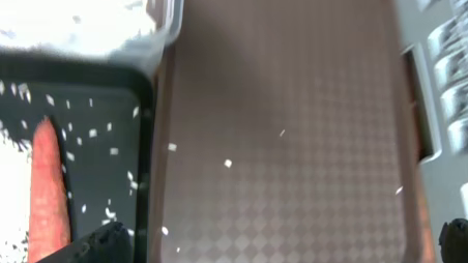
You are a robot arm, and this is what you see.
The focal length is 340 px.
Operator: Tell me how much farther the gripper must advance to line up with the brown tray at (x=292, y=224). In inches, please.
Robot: 7.5
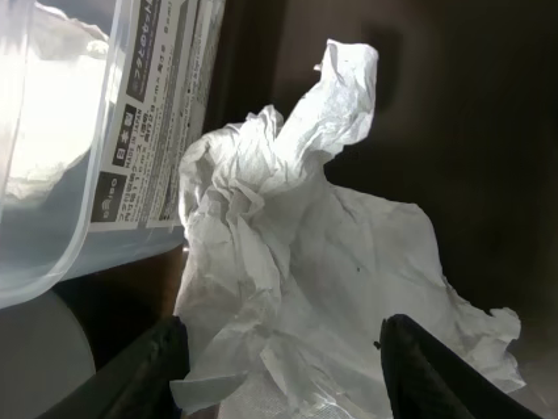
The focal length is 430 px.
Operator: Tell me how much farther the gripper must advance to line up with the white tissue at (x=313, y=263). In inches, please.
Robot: 0.9
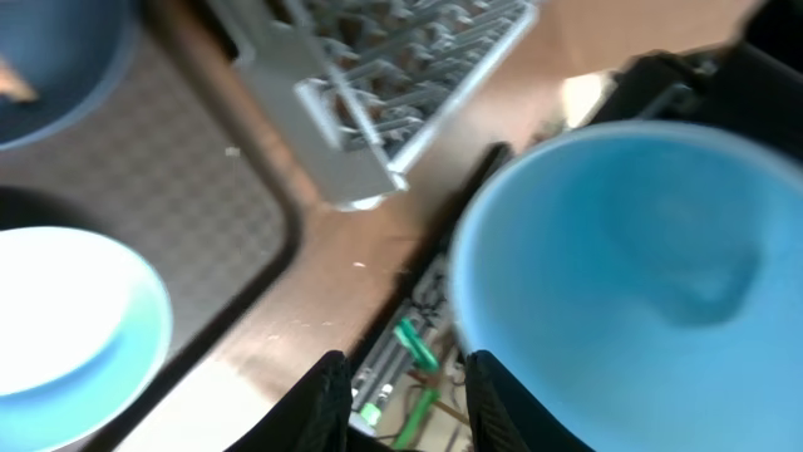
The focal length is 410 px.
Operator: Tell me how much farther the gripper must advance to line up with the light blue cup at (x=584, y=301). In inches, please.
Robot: 1.4
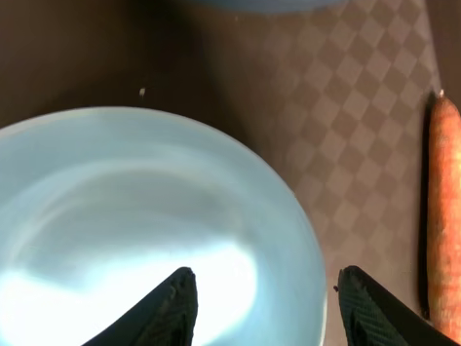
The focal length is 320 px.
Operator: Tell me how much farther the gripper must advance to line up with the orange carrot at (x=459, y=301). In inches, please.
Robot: 1.4
